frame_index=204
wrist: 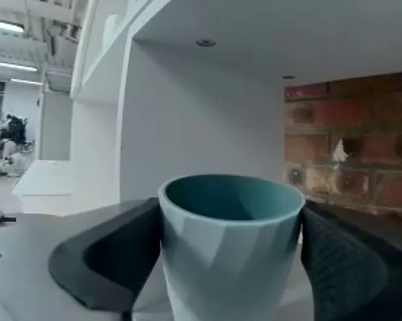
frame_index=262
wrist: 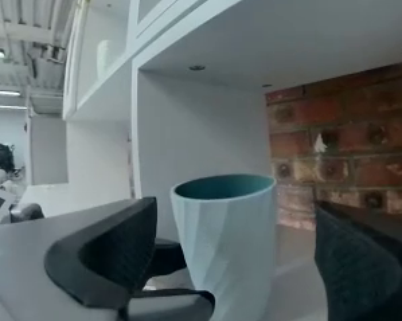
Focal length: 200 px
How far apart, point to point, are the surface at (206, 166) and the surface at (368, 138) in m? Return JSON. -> {"estimate_m": 0.268}
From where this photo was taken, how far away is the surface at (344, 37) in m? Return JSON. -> {"estimate_m": 0.107}
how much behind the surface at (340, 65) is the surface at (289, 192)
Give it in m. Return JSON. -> {"estimate_m": 0.234}
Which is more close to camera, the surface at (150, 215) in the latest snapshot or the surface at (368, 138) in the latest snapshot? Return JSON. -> {"estimate": "surface at (150, 215) in the latest snapshot"}
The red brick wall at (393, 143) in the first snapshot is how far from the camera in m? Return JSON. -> {"estimate_m": 0.217}
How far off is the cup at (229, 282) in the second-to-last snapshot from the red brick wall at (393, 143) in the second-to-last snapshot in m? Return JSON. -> {"estimate_m": 0.296}
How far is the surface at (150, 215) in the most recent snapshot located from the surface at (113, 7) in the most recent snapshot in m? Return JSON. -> {"estimate_m": 0.652}
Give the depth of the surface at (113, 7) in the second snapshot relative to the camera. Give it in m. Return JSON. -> {"estimate_m": 0.478}
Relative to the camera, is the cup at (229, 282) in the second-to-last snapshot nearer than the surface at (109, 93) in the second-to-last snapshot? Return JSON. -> {"estimate": true}
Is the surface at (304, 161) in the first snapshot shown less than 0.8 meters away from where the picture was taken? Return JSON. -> {"estimate": true}
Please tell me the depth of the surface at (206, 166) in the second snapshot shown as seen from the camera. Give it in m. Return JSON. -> {"estimate_m": 0.237}
